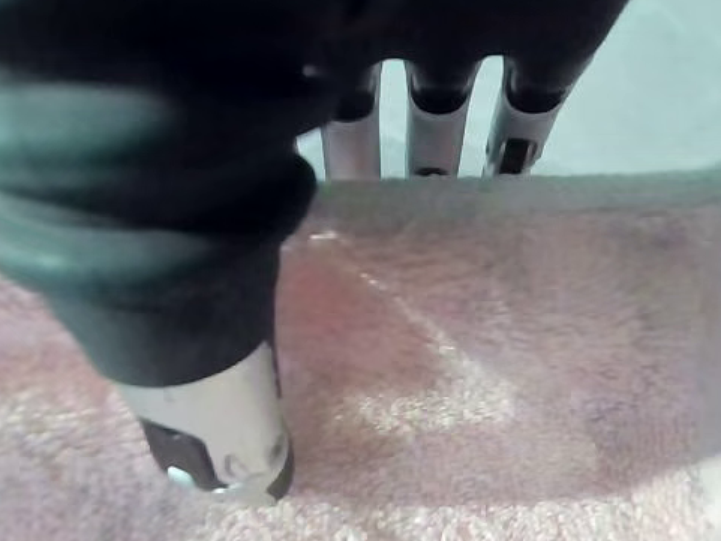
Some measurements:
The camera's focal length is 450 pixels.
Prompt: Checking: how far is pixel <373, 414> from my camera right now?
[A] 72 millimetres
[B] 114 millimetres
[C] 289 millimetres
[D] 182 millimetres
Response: B

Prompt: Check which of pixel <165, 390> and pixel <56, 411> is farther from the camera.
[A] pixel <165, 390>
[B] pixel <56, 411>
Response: B

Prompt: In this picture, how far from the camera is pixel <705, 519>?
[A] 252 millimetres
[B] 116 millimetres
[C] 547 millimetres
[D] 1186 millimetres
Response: B

